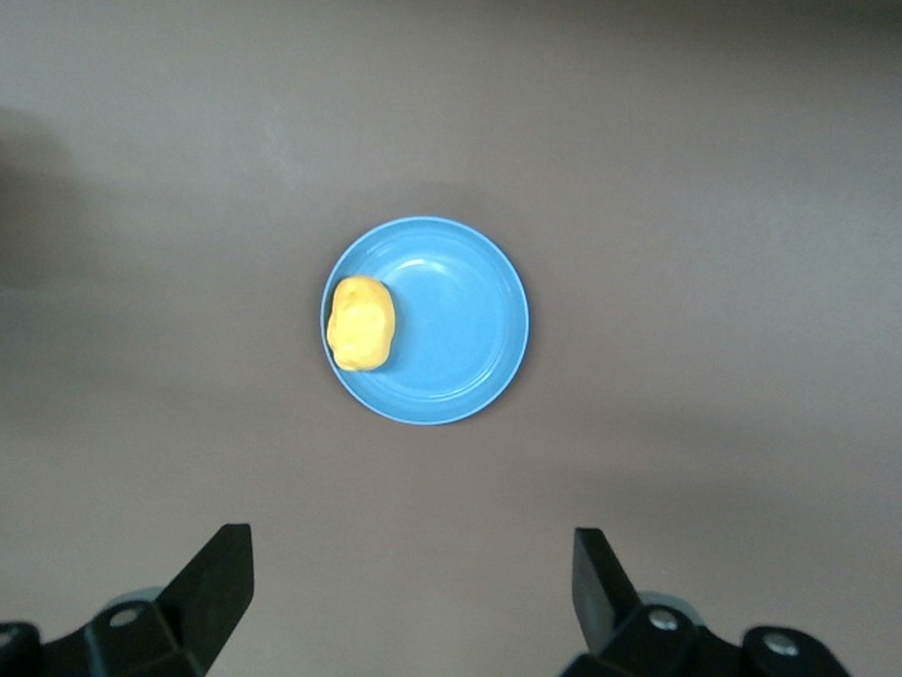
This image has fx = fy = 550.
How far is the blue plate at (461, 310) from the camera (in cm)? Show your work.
True size ≈ 20.2 cm
Edge pixels: (424, 216), (424, 423)
Apparent size = 423 - 216 = 207 px
Depth = focal length * true size / apparent size = 550 * 20.2 / 207 = 53.7 cm
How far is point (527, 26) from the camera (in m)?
0.50
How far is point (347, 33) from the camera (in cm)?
51.3
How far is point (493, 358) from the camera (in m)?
0.54
